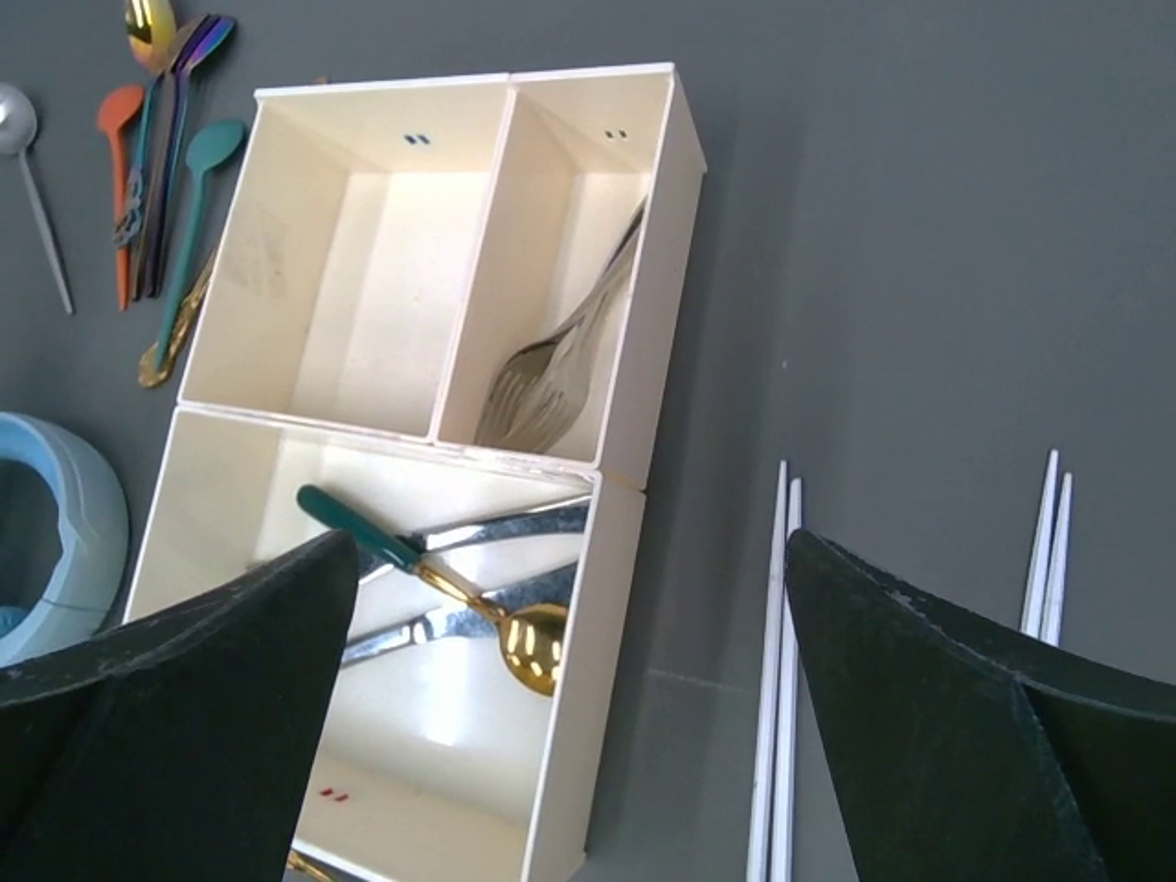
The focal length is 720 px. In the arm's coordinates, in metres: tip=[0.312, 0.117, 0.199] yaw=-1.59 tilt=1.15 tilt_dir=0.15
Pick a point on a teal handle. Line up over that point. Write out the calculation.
Teal handle: at (333, 513)
Where the gripper would land: (718, 590)
Offset right in the picture ≈ -0.193 m
Offset up in the picture ≈ 0.039 m
Picture right, in the arm's axes = (cos(yaw), sin(yaw)) = (cos(-1.59), sin(-1.59)) = (-0.019, -1.000)
Picture up, in the arm's axes = (-sin(yaw), cos(yaw)) = (1.000, -0.019)
Move = offset right × picture right + offset up × picture up = -0.193 × (-0.019, -1.000) + 0.039 × (1.000, -0.019) = (0.043, 0.192) m
Target = tip + move = (0.312, 0.117) + (0.043, 0.192) = (0.355, 0.309) m
Length of the move = √(0.043² + 0.192²) = 0.197 m
Lined up to begin with (within 0.02 m)? 0.197 ≥ 0.02, so no
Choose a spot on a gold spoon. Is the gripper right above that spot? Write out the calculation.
Gold spoon: at (528, 633)
Where the gripper would land: (718, 590)
Offset right in the picture ≈ -0.085 m
Offset up in the picture ≈ -0.019 m
Picture right, in the arm's axes = (cos(yaw), sin(yaw)) = (cos(-1.59), sin(-1.59)) = (-0.019, -1.000)
Picture up, in the arm's axes = (-sin(yaw), cos(yaw)) = (1.000, -0.019)
Move = offset right × picture right + offset up × picture up = -0.085 × (-0.019, -1.000) + (-0.019) × (1.000, -0.019) = (-0.017, 0.085) m
Target = tip + move = (0.312, 0.117) + (-0.017, 0.085) = (0.295, 0.202) m
Length of the move = √((-0.017)² + 0.085²) = 0.087 m
Lined up (within 0.02 m)? 0.087 ≥ 0.02, so no
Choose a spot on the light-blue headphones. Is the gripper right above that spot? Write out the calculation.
Light-blue headphones: at (76, 601)
Where the gripper would land: (718, 590)
Offset right in the picture ≈ -0.360 m
Offset up in the picture ≈ -0.006 m
Picture right, in the arm's axes = (cos(yaw), sin(yaw)) = (cos(-1.59), sin(-1.59)) = (-0.019, -1.000)
Picture up, in the arm's axes = (-sin(yaw), cos(yaw)) = (1.000, -0.019)
Move = offset right × picture right + offset up × picture up = -0.360 × (-0.019, -1.000) + (-0.006) × (1.000, -0.019) = (0.001, 0.360) m
Target = tip + move = (0.312, 0.117) + (0.001, 0.360) = (0.313, 0.477) m
Length of the move = √(0.001² + 0.360²) = 0.360 m
Lined up (within 0.02 m)? 0.360 ≥ 0.02, so no
